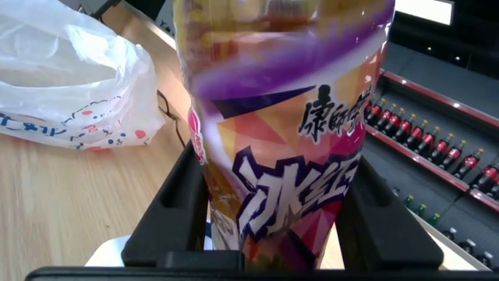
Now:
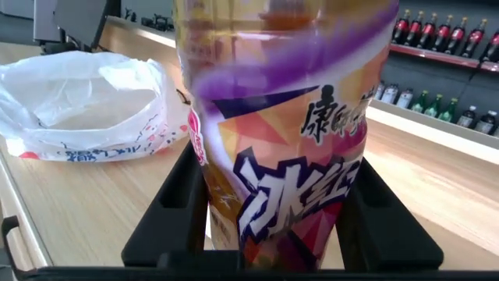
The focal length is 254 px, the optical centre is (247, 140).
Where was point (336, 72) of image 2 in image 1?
on the gripper
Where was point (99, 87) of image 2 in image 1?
[65, 50]
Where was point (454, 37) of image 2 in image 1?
[451, 155]
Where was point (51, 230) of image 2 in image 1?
out of view
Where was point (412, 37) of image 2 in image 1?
[411, 140]
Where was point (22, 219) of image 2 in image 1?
out of view
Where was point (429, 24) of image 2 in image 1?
[430, 134]
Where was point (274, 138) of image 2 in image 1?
moved
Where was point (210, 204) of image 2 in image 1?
on the gripper
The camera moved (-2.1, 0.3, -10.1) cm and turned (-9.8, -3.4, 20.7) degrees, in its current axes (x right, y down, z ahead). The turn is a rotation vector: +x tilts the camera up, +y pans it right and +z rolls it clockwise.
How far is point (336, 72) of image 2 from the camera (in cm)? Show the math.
Match in image 1: it moves with the camera, so can't triangulate
Depth ≈ 5.8 cm
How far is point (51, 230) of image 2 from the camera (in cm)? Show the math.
Match in image 1: out of view, so can't triangulate
Depth ≈ 27.7 cm
